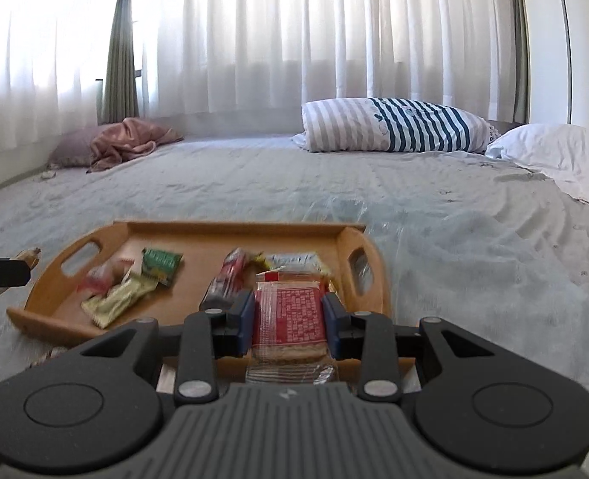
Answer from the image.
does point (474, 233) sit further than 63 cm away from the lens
nope
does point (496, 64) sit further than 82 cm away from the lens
yep
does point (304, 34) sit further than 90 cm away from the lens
yep
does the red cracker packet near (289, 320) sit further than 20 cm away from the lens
nope
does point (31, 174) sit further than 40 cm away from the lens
yep
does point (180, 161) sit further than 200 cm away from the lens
nope
